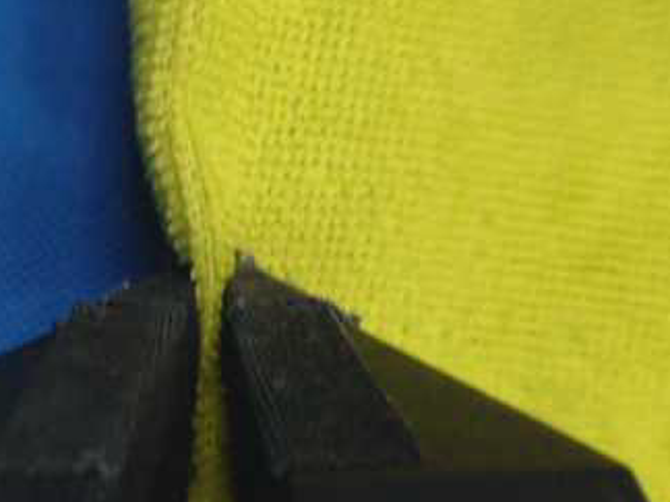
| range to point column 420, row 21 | 18.5 centimetres |
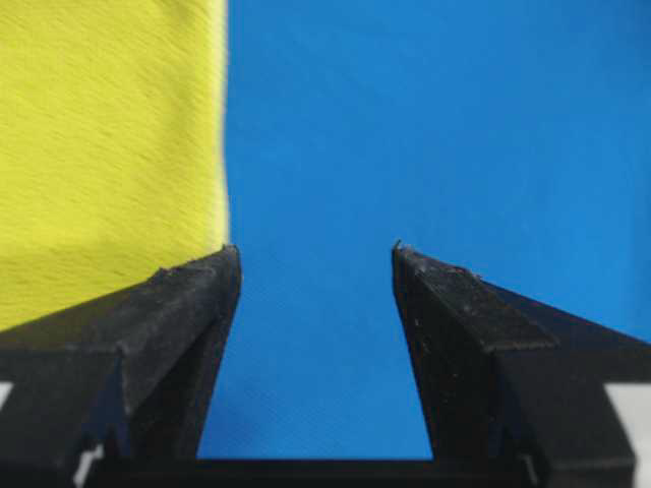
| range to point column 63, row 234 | 18.9 centimetres |
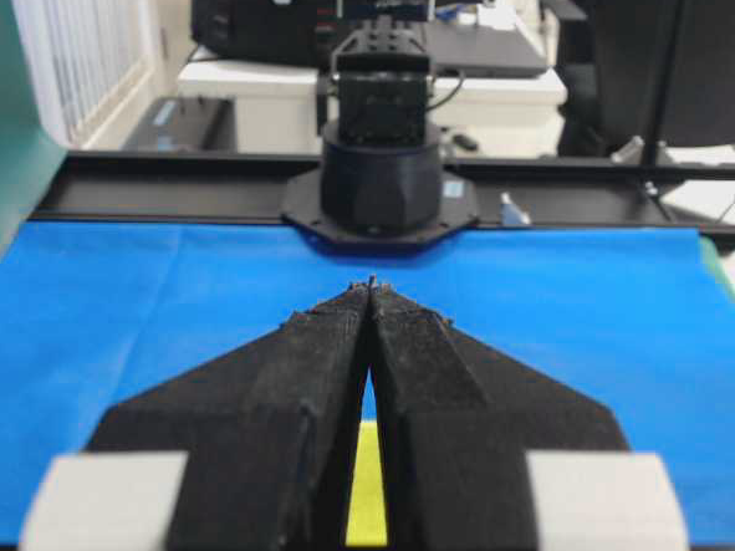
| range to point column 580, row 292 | 74.6 centimetres |
